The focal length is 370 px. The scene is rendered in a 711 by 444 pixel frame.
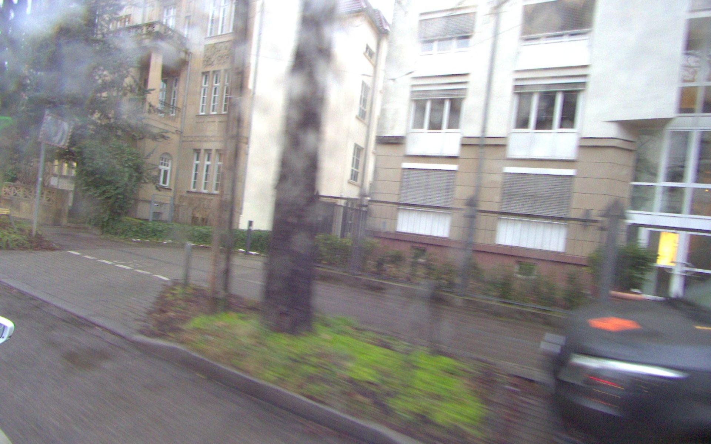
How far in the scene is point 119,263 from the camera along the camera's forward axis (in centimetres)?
843

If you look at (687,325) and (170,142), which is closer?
(687,325)

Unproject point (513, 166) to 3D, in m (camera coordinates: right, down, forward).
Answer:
(5.41, -2.18, 12.61)

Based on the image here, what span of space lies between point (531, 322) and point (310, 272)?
4.67 m

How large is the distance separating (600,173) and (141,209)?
65.3ft

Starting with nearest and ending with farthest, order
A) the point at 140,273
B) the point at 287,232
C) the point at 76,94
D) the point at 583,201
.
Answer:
the point at 287,232 < the point at 140,273 < the point at 583,201 < the point at 76,94

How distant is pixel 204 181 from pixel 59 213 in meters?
6.56

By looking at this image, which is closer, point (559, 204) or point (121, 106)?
point (559, 204)

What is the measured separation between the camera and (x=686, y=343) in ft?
7.40

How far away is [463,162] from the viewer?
13356mm

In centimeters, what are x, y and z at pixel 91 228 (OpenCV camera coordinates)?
(-902, -12, 1243)

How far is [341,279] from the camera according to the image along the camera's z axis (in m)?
8.64

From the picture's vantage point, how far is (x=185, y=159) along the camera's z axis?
2001 cm

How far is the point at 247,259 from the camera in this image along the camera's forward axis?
510 inches

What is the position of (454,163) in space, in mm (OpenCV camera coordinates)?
(3592, -2426, 13512)

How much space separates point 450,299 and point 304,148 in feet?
14.9

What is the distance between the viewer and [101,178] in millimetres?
12187

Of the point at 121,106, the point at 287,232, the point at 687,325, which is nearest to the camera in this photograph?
the point at 687,325

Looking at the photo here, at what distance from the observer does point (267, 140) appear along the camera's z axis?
1978 centimetres

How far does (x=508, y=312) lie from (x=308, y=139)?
16.7ft

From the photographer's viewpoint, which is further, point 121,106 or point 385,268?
point 121,106

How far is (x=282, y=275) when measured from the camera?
422 centimetres

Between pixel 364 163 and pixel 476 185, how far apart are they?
12.3 meters
